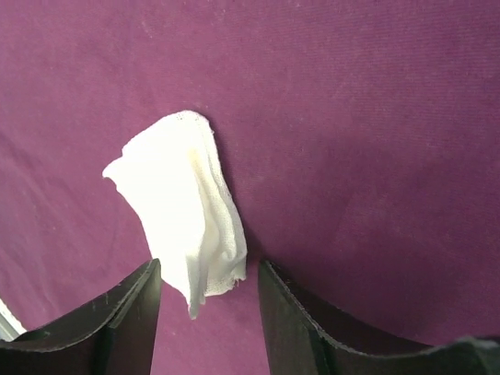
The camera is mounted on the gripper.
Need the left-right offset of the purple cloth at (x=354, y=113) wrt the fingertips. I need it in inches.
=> Close to 1.6 in right.
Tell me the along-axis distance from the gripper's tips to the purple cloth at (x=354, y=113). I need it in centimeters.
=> 0.9 cm.
